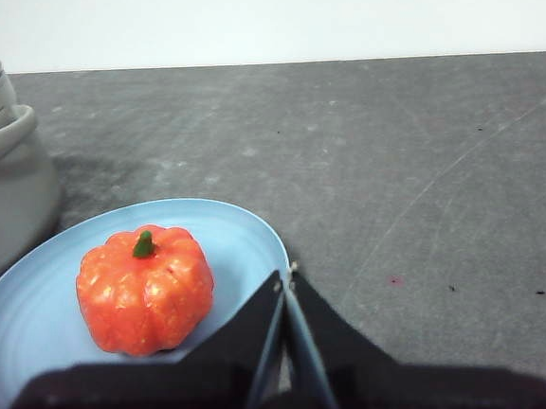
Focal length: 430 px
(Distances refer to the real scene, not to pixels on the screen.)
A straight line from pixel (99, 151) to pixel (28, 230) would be 210 mm long.
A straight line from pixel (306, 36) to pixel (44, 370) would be 624 mm long.
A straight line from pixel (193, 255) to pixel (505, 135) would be 351 mm long.
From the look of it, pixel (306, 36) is 714 mm from the camera.
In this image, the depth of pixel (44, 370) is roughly 261 mm.
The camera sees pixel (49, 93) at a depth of 730 mm.
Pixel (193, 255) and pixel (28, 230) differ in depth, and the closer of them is pixel (193, 255).
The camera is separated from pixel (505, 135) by 433 mm.
